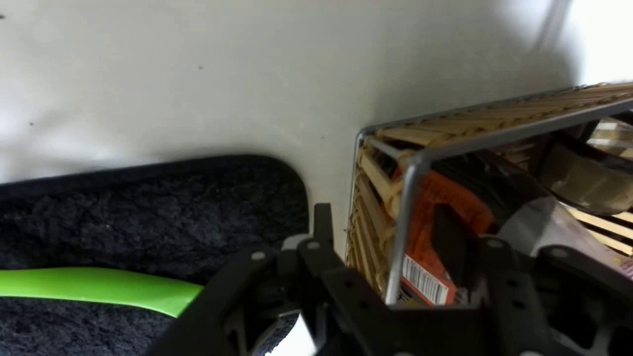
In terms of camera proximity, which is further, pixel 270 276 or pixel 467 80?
pixel 467 80

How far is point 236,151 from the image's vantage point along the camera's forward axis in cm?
18.1

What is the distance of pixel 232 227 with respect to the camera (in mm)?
189

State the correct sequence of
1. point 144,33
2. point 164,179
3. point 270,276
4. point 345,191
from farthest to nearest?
point 345,191 > point 164,179 > point 144,33 > point 270,276

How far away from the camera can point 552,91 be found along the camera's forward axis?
0.953ft

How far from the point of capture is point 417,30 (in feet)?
0.653

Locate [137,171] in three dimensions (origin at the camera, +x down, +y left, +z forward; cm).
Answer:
(-0.4, 7.9, 15.8)

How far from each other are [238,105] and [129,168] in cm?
5.5

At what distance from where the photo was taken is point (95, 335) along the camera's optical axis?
17.9cm

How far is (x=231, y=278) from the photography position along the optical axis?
0.105m

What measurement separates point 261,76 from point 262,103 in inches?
0.51

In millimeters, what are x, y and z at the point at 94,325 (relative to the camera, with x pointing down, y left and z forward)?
(71, 109, 177)

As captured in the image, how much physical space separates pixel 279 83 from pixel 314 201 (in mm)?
80

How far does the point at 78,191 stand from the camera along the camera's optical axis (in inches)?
5.76

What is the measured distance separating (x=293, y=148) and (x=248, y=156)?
26 mm

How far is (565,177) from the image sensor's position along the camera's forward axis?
259 mm

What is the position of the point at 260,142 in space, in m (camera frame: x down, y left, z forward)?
(-0.019, 0.030, 0.186)

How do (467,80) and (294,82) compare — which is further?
(467,80)

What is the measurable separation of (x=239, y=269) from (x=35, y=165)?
9.8cm

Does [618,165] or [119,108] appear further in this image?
[618,165]

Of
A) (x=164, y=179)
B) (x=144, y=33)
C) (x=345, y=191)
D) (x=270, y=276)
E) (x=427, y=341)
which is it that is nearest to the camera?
(x=427, y=341)

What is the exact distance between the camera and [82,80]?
0.446 ft

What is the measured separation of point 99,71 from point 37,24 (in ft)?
0.073
